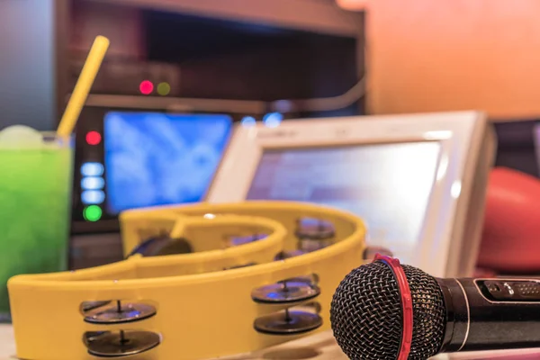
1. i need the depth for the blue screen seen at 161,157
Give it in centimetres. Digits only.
99.8
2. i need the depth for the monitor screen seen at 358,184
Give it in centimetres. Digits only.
81.1
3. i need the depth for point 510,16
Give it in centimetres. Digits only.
108.9
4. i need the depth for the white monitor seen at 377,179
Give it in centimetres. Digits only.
80.4
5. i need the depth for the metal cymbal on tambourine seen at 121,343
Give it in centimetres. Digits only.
59.3
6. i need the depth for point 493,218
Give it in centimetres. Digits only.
83.9
